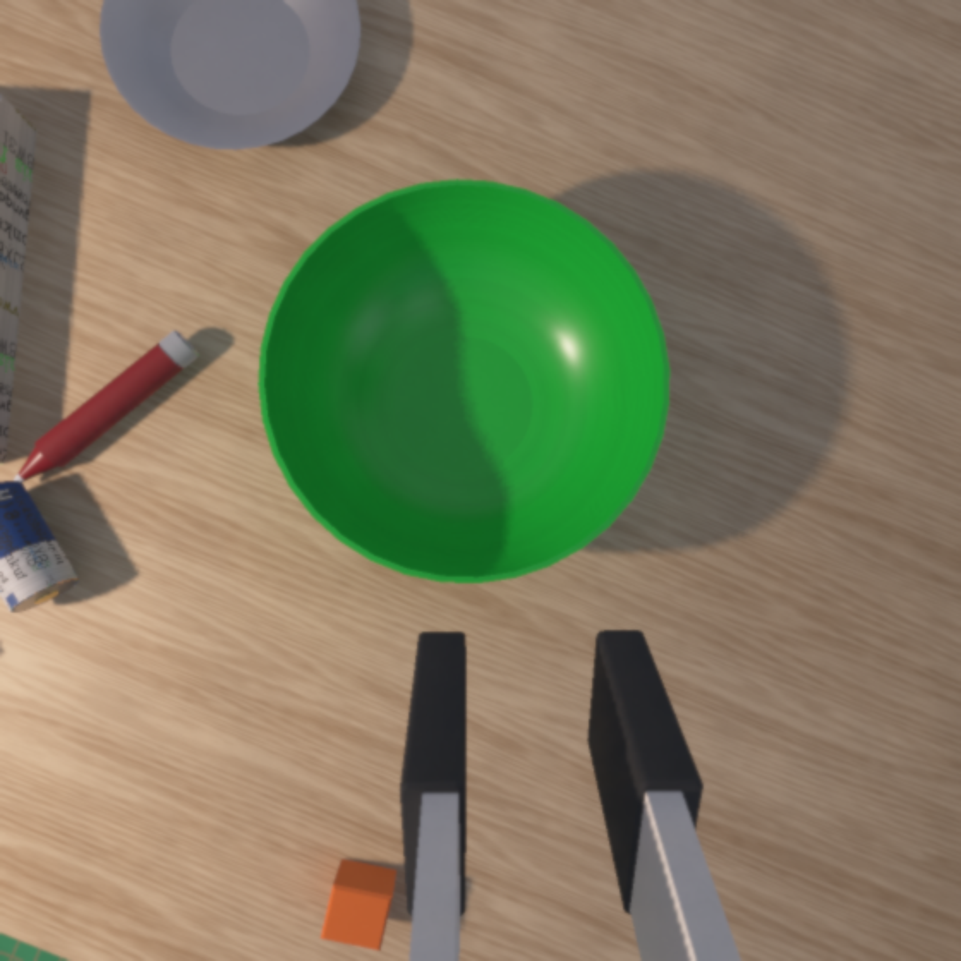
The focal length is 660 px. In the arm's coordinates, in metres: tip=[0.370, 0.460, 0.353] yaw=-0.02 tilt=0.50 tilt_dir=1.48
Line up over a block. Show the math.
Block: at (359, 905)
Where the gripper would land: (472, 588)
Error right in the image ≈ -0.058 m
Error up in the image ≈ -0.152 m
Image right, in the arm's axes = (cos(yaw), sin(yaw)) = (cos(-0.02), sin(-0.02)) = (1.000, -0.020)
Image up, in the arm's axes = (-sin(yaw), cos(yaw)) = (0.020, 1.000)
Move = error right × image right + error up × image up = -0.058 × (1.000, -0.020) + (-0.152) × (0.020, 1.000) = (-0.061, -0.151) m
New position = tip + move = (0.370, 0.460) + (-0.061, -0.151) = (0.309, 0.309) m
Distance to move = √((-0.061)² + (-0.151)²) = 0.163 m
Lined up already (within 0.02 m)? 0.163 ≥ 0.02, so no
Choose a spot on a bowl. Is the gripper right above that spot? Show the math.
Bowl: at (464, 381)
Where the gripper would land: (472, 588)
Error right in the image ≈ -0.004 m
Error up in the image ≈ 0.117 m
Image right, in the arm's axes = (cos(yaw), sin(yaw)) = (cos(-0.02), sin(-0.02)) = (1.000, -0.020)
Image up, in the arm's axes = (-sin(yaw), cos(yaw)) = (0.020, 1.000)
Move = error right × image right + error up × image up = -0.004 × (1.000, -0.020) + 0.117 × (0.020, 1.000) = (-0.002, 0.117) m
New position = tip + move = (0.370, 0.460) + (-0.002, 0.117) = (0.368, 0.577) m
Distance to move = √((-0.002)² + 0.117²) = 0.117 m
Lined up (within 0.02 m)? 0.117 ≥ 0.02, so no
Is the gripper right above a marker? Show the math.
Marker: at (108, 405)
Where the gripper would land: (472, 588)
Error right in the image ≈ -0.195 m
Error up in the image ≈ 0.099 m
Image right, in the arm's axes = (cos(yaw), sin(yaw)) = (cos(-0.02), sin(-0.02)) = (1.000, -0.020)
Image up, in the arm's axes = (-sin(yaw), cos(yaw)) = (0.020, 1.000)
Move = error right × image right + error up × image up = -0.195 × (1.000, -0.020) + 0.099 × (0.020, 1.000) = (-0.193, 0.103) m
New position = tip + move = (0.370, 0.460) + (-0.193, 0.103) = (0.177, 0.563) m
Distance to move = √((-0.193)² + 0.103²) = 0.219 m
Lined up (within 0.02 m)? 0.219 ≥ 0.02, so no
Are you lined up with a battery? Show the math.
Battery: at (28, 553)
Where the gripper would land: (472, 588)
Error right in the image ≈ -0.224 m
Error up in the image ≈ 0.022 m
Image right, in the arm's axes = (cos(yaw), sin(yaw)) = (cos(-0.02), sin(-0.02)) = (1.000, -0.020)
Image up, in the arm's axes = (-sin(yaw), cos(yaw)) = (0.020, 1.000)
Move = error right × image right + error up × image up = -0.224 × (1.000, -0.020) + 0.022 × (0.020, 1.000) = (-0.224, 0.026) m
New position = tip + move = (0.370, 0.460) + (-0.224, 0.026) = (0.146, 0.486) m
Distance to move = √((-0.224)² + 0.026²) = 0.226 m
Lined up (within 0.02 m)? 0.226 ≥ 0.02, so no
